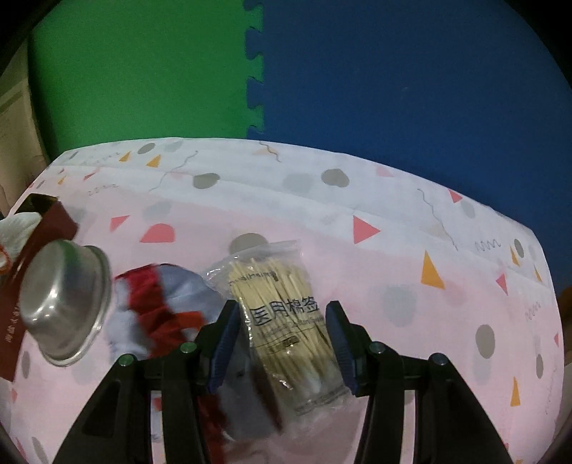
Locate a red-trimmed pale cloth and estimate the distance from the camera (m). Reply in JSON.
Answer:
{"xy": [157, 300], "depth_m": 0.107}

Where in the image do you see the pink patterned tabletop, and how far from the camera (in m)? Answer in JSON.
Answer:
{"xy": [393, 278], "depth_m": 0.155}

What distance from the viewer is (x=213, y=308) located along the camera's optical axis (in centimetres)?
11.8

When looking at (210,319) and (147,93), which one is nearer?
(210,319)

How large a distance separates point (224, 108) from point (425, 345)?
35.2 cm

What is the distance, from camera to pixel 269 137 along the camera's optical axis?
0.282m

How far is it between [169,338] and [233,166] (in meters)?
0.194

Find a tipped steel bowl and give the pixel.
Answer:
[61, 303]

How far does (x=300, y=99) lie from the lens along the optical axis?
0.227 m

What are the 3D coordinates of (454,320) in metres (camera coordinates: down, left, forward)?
(0.060, -0.139, 0.131)

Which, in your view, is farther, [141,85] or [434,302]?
[141,85]

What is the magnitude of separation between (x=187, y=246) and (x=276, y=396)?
0.129 metres

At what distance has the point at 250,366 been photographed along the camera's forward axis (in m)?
0.102

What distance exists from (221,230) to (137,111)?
0.321 m

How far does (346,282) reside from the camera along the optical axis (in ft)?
0.503

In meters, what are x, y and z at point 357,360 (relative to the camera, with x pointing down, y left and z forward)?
(0.043, -0.028, 0.071)

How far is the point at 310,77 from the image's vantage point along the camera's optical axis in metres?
0.202

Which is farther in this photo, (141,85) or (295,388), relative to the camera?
(141,85)

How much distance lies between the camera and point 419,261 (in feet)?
0.539

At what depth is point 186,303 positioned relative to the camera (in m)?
0.114
